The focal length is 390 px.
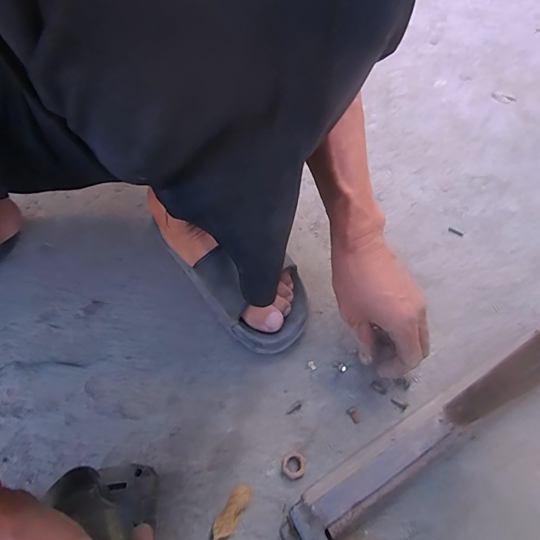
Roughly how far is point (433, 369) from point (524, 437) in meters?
0.101

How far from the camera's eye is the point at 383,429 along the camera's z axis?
0.390 m

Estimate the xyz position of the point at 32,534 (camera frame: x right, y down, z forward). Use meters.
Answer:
(-0.115, 0.129, 0.204)

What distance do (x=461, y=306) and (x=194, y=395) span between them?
12.80 inches

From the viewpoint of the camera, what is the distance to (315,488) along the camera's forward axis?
0.365 metres

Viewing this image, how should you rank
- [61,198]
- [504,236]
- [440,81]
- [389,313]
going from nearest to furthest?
1. [389,313]
2. [504,236]
3. [61,198]
4. [440,81]

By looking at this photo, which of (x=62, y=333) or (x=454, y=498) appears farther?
(x=62, y=333)

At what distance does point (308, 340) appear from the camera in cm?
44.7

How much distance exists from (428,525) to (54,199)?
1.954 feet

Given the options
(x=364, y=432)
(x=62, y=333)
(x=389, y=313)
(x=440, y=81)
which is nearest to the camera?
(x=389, y=313)

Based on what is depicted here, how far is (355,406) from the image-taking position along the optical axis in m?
0.406

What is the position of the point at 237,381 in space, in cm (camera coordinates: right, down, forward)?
(-3.3, 11.6, 42.2)

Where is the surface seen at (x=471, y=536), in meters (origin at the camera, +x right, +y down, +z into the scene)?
(0.174, 0.229, 0.342)

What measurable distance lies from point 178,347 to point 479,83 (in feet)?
2.375

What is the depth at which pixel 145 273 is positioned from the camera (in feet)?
1.637

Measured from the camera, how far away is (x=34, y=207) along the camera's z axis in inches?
22.26

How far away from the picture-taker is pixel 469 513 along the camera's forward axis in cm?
35.2

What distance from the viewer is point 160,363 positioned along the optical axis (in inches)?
17.23

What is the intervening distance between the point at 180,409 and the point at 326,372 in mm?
155

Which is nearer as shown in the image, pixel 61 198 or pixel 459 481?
pixel 459 481

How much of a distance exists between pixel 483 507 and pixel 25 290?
54.3 cm

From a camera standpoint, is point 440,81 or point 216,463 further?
point 440,81

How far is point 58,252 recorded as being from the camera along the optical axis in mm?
529
